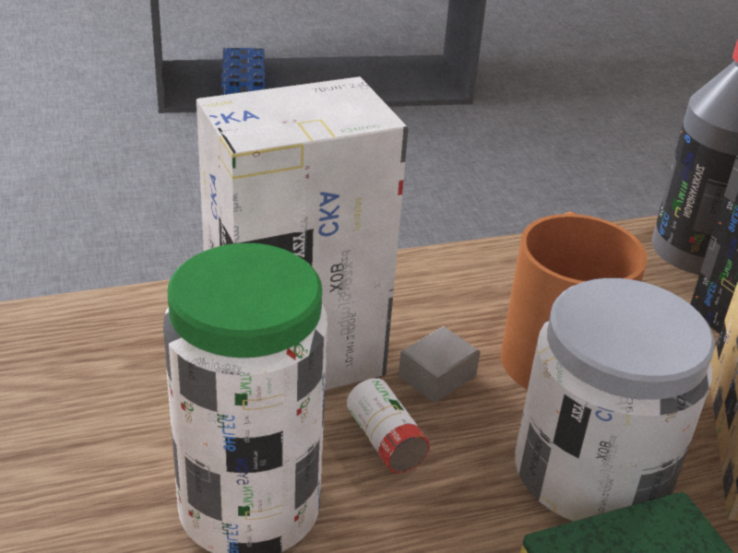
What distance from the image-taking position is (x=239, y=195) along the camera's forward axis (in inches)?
19.24

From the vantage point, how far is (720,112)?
65.0cm

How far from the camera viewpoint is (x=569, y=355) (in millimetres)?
473

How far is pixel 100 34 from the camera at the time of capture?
2474mm

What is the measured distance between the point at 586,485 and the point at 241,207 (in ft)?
0.717

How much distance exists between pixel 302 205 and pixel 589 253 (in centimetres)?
20.1

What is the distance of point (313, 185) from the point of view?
503mm

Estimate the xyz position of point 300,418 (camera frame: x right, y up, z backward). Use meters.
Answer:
(-0.030, -0.063, -0.444)

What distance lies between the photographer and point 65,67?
231.4 centimetres

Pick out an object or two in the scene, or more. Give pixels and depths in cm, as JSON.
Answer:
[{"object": "jar", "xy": [246, 396], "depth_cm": 42.2}, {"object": "block", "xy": [438, 363], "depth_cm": 58.3}]

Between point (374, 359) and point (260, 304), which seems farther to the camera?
point (374, 359)

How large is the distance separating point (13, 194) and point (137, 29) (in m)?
0.802

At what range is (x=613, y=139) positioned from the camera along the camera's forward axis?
7.164ft

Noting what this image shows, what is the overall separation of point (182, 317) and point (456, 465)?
8.02 inches

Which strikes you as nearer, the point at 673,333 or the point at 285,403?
the point at 285,403

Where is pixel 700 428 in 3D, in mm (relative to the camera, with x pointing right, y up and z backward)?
(193, -88, -585)

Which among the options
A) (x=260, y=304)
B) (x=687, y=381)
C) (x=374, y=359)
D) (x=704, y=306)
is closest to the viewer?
(x=260, y=304)

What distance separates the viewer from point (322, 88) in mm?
535
